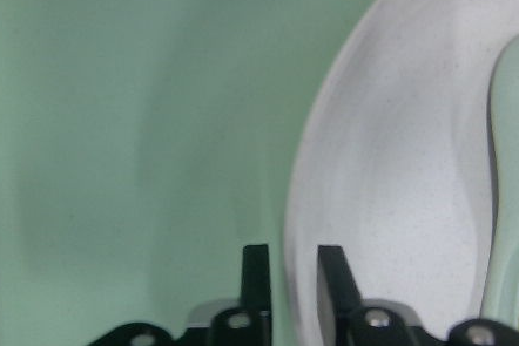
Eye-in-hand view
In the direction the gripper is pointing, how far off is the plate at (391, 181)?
0.025 metres
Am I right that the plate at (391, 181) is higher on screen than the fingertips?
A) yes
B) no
A)
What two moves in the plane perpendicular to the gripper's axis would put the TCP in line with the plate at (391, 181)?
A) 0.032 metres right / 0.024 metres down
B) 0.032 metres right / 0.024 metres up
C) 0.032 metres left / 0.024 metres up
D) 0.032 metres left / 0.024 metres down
B)
